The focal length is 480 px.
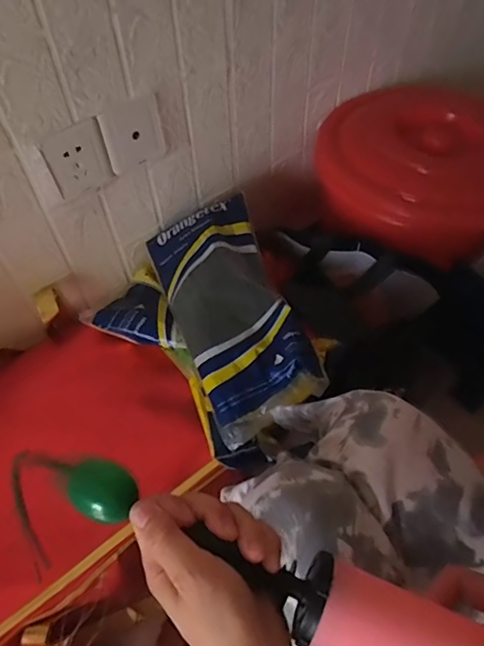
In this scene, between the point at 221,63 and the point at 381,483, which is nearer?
the point at 381,483

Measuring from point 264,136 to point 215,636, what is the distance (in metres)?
0.674

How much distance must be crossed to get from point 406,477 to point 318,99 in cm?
61.4

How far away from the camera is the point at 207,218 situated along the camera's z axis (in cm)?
68.3

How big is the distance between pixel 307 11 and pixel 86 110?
1.077 feet

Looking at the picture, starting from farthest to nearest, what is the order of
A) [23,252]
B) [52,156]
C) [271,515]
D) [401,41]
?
[401,41], [23,252], [52,156], [271,515]

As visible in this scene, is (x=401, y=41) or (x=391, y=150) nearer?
(x=391, y=150)

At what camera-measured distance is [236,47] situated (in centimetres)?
60.9

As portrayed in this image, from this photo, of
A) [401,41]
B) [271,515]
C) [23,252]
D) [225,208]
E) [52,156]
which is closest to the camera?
[271,515]

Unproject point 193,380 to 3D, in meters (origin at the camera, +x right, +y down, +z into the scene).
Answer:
(-0.061, 0.073, 0.608)

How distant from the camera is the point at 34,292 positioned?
2.149 ft

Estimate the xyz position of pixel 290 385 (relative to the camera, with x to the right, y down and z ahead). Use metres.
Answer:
(0.059, 0.076, 0.584)

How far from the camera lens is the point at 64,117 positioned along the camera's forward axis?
536mm

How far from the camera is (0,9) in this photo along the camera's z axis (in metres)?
0.438

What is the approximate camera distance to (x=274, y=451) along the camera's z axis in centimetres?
60.9

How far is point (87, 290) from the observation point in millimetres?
714

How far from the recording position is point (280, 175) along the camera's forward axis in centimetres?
80.4

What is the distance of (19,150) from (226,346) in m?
0.325

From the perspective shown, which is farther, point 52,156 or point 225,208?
point 225,208

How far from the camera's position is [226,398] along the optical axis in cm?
57.2

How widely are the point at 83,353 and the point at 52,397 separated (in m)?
0.074

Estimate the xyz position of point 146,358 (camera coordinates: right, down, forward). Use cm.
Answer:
(-13.2, 5.0, 66.2)

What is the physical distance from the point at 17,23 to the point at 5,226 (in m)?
0.220
